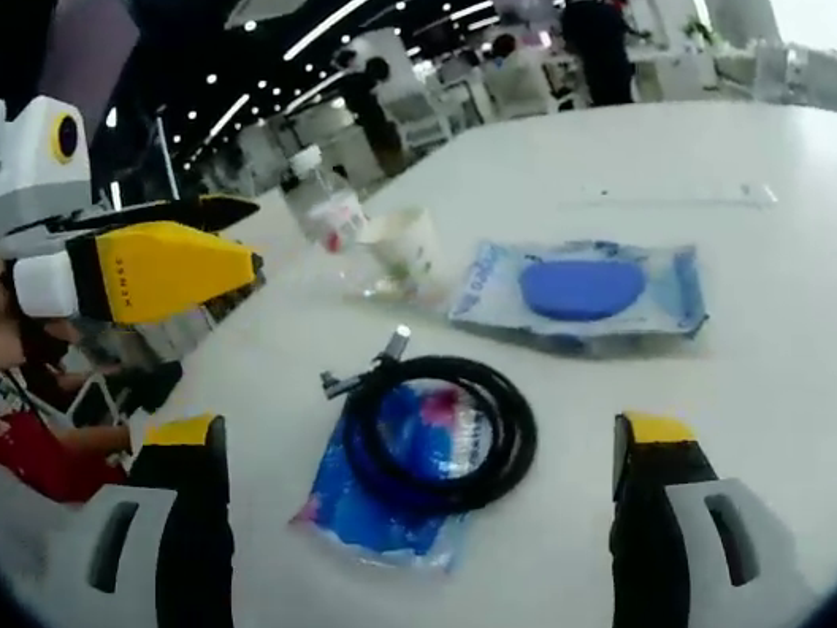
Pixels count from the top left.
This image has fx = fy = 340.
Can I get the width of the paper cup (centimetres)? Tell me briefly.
It's about 8.5 cm across.
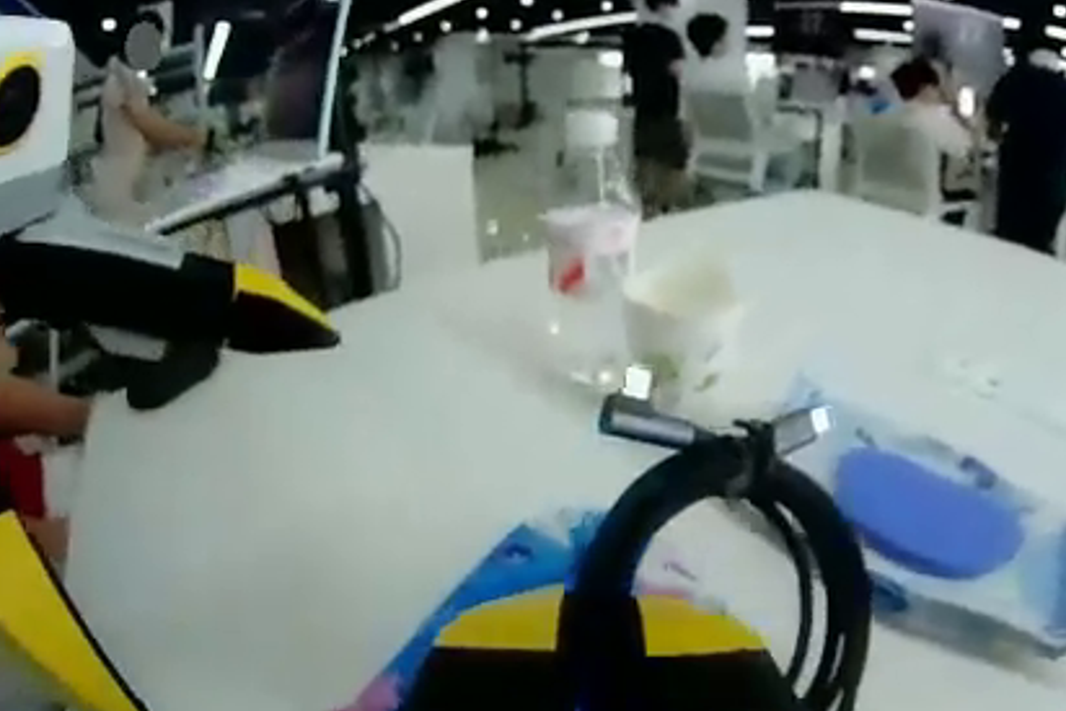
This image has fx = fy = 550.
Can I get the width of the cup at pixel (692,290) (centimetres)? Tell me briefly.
It's about 6.3 cm across.
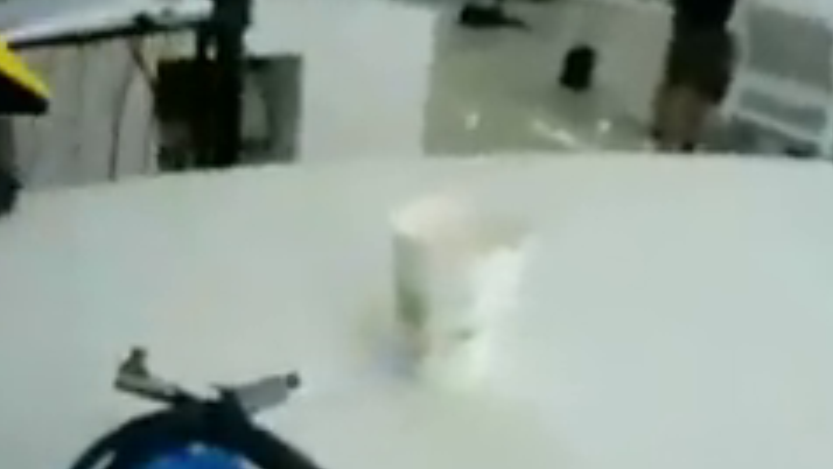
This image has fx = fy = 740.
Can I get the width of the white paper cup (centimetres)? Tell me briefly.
It's about 5.8 cm across.
